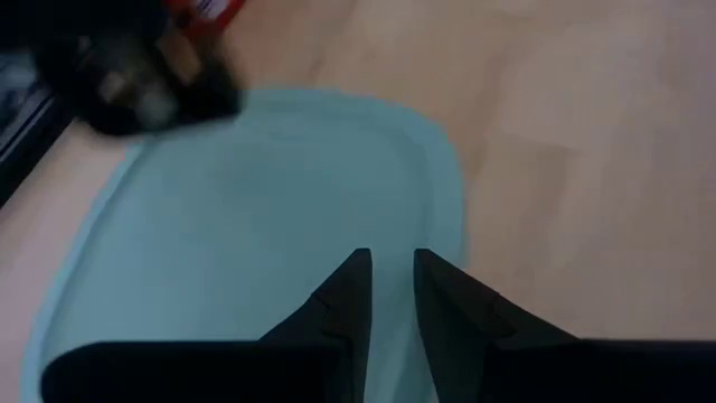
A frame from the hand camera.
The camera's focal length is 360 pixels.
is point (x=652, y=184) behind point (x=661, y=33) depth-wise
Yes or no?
no
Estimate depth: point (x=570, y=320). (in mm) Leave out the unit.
157
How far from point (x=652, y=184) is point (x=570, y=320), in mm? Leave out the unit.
79
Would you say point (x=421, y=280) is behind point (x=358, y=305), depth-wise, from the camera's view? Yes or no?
yes
